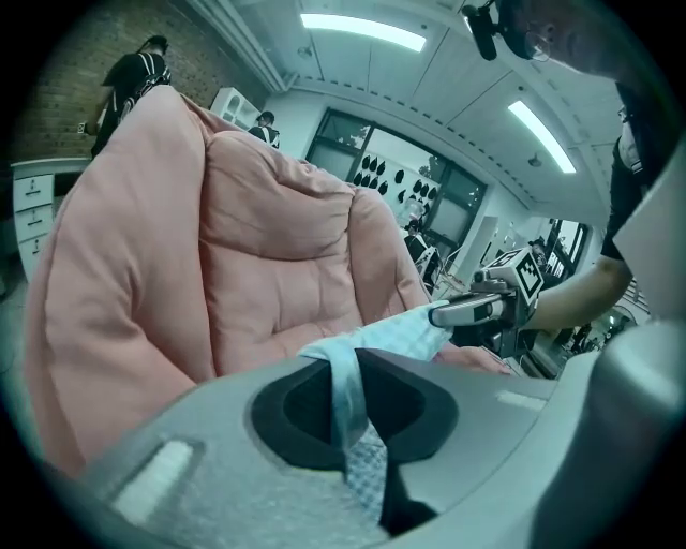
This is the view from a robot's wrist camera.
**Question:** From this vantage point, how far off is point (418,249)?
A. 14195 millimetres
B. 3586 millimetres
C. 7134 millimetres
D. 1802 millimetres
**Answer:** D.

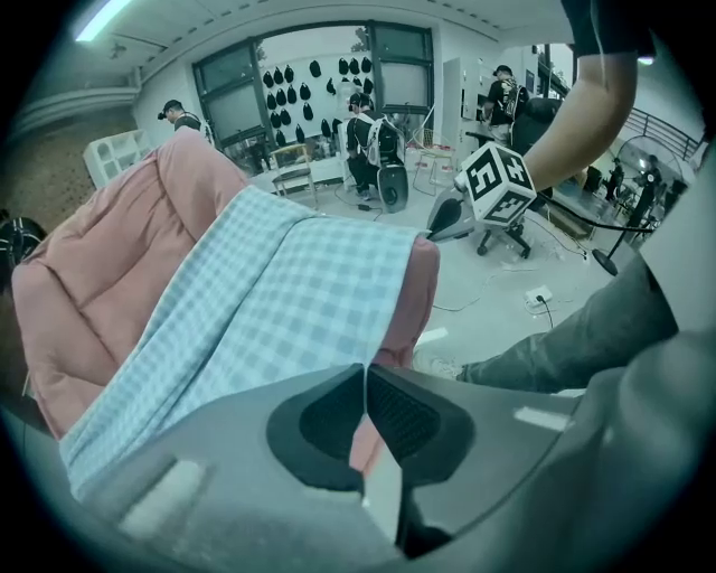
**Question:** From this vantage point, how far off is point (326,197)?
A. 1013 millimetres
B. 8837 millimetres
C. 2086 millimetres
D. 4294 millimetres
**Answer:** C.

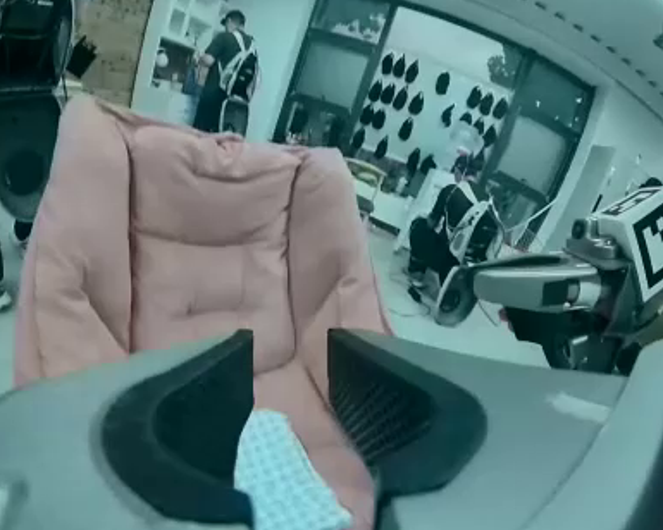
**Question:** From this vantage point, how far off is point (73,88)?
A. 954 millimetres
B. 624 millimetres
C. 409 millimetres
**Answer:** A.

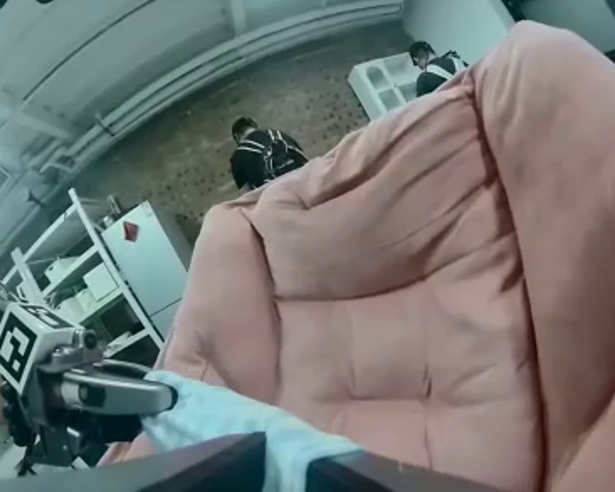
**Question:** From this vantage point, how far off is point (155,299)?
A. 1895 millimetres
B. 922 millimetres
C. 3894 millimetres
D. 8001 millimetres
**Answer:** A.

